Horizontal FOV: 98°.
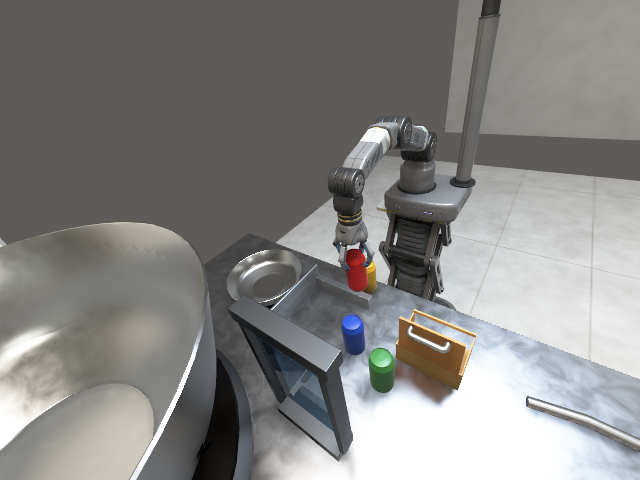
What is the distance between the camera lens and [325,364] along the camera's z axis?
0.388 metres

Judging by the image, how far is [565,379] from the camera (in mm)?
662

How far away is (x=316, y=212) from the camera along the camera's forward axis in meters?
3.197

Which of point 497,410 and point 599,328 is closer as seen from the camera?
point 497,410

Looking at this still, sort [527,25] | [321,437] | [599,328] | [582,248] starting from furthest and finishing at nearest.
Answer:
[527,25]
[582,248]
[599,328]
[321,437]

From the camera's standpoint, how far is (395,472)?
22.50 inches

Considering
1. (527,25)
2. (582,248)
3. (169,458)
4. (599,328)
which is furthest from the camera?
(527,25)

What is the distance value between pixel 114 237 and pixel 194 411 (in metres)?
0.554

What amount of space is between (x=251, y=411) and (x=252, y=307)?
0.379 m

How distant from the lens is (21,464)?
598mm

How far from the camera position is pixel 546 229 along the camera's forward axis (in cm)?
239.1

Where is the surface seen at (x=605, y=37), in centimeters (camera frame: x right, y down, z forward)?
(322.9, -229.0, 316.9)

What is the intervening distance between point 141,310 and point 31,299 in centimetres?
27.2

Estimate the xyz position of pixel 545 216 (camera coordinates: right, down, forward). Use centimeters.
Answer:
(203.9, -21.2, 253.3)

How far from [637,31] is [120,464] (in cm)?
528.6

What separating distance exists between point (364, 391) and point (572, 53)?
476.7 cm

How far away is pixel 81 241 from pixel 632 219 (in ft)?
11.830

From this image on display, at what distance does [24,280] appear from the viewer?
0.725m

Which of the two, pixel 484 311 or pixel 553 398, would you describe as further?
pixel 484 311

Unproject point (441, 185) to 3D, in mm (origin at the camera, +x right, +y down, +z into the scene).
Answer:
(468, -210, 1079)

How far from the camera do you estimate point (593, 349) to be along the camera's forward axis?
1.546m

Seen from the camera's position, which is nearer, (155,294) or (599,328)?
(155,294)

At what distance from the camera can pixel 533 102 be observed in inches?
151.17
